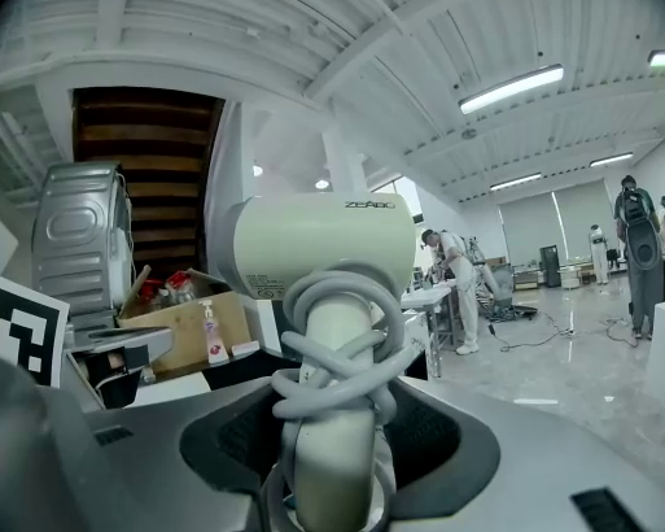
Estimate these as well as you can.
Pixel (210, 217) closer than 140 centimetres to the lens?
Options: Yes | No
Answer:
No
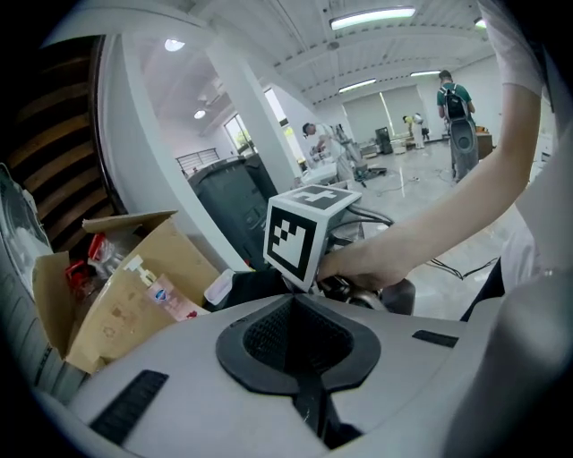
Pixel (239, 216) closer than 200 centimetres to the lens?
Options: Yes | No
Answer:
Yes
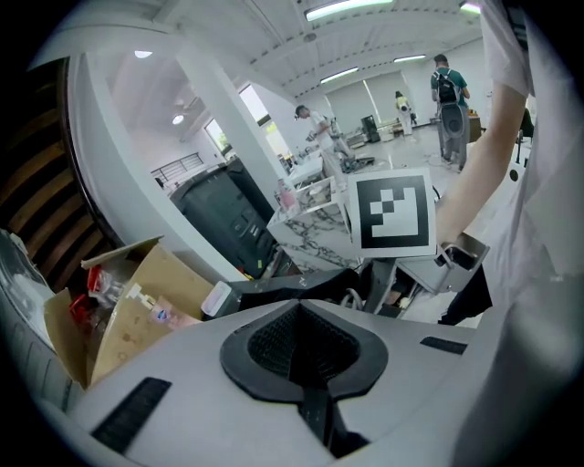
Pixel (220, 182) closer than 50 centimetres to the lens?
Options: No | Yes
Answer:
No
